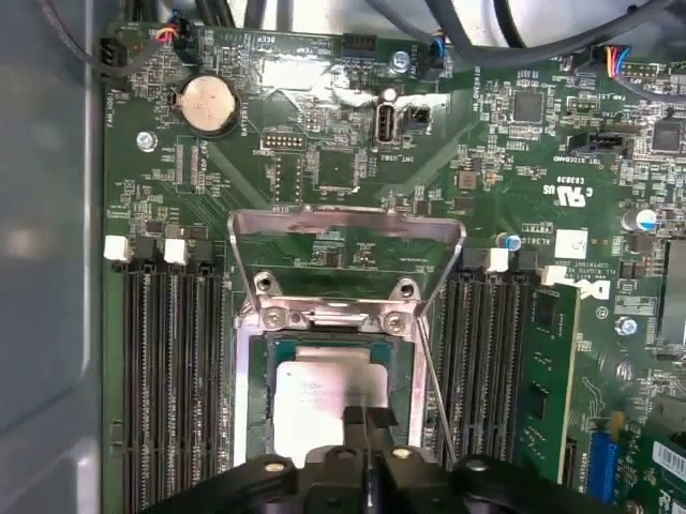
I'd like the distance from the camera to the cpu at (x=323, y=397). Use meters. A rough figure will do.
about 0.17 m
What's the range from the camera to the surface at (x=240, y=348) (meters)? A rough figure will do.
about 0.17 m
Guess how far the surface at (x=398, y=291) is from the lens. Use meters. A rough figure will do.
about 0.17 m
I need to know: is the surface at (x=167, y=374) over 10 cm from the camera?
yes
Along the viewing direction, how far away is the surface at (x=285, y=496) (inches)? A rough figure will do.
about 4 in
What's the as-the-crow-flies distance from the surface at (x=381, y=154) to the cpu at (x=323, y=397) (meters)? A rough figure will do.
about 0.10 m
